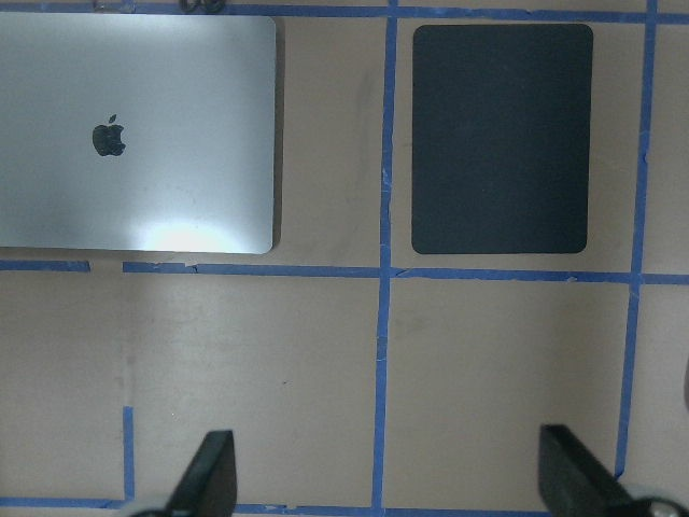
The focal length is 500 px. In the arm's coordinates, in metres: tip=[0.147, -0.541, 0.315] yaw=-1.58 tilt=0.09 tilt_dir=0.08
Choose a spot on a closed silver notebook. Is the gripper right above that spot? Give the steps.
Closed silver notebook: at (194, 129)
Spot straight below the gripper: (363, 311)
Gap right in the picture ≈ -0.152 m
Gap up in the picture ≈ 0.173 m
Picture right, in the arm's axes = (cos(yaw), sin(yaw)) = (cos(-1.58), sin(-1.58)) = (-0.009, -1.000)
Picture up, in the arm's axes = (-sin(yaw), cos(yaw)) = (1.000, -0.009)
Move = gap right * picture right + gap up * picture up = -0.152 * (-0.009, -1.000) + 0.173 * (1.000, -0.009) = (0.174, 0.150) m
Target = tip + move = (0.147, -0.541) + (0.174, 0.150) = (0.321, -0.391) m
Distance to move = sqrt(0.174^2 + 0.150^2) = 0.230 m
Lined up (within 0.02 m)? 0.230 >= 0.02, so no
